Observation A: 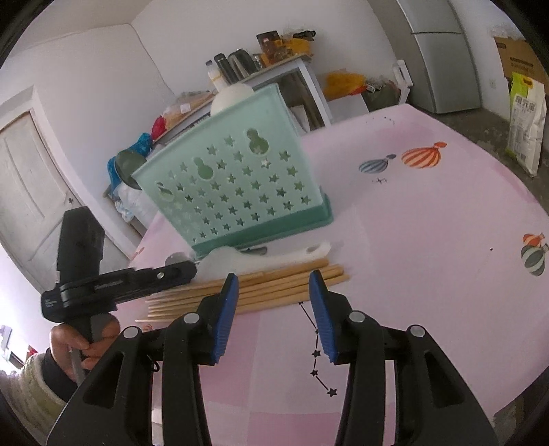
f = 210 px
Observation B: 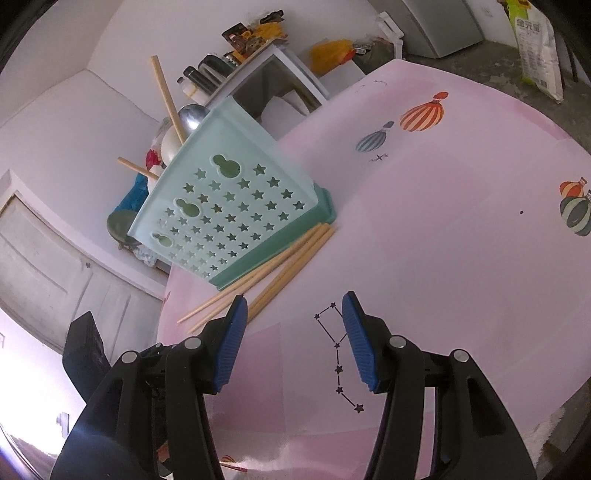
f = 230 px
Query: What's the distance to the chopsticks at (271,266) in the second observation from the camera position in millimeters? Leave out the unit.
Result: 236
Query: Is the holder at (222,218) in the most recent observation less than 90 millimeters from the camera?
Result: No.
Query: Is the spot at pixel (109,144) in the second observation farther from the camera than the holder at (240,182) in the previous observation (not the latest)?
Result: Yes.
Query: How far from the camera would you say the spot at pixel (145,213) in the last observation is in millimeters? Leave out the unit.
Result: 195
